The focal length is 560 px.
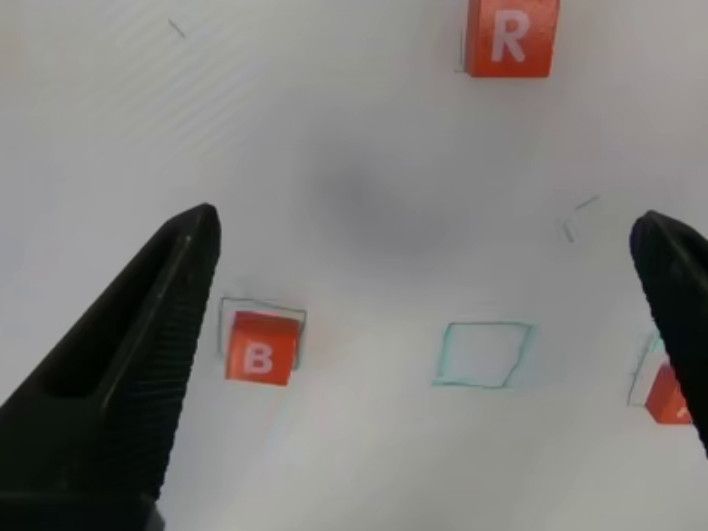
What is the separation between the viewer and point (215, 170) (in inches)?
9.05

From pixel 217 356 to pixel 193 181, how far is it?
9.0 cm

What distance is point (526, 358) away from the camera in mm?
284

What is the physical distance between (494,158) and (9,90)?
19.2 cm

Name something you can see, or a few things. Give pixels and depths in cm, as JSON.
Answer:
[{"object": "empty square", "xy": [485, 354], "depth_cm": 28.2}]

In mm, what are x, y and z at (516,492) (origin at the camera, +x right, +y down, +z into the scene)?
(98, 136, 333)

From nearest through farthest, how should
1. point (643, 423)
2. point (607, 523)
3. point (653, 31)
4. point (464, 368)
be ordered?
point (653, 31), point (464, 368), point (643, 423), point (607, 523)

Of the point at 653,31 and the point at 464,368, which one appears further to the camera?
the point at 464,368

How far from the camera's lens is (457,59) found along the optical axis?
212mm

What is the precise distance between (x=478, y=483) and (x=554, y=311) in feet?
0.401

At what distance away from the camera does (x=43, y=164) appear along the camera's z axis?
22.6 cm

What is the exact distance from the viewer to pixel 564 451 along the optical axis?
318 millimetres

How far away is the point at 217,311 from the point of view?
26.2cm

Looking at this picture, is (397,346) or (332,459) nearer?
(397,346)

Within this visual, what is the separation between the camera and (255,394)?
0.287 m

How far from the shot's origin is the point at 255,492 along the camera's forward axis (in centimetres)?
32.0

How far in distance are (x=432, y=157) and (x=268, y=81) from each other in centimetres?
7.2

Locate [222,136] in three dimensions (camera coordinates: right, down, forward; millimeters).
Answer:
(-52, -52, 223)
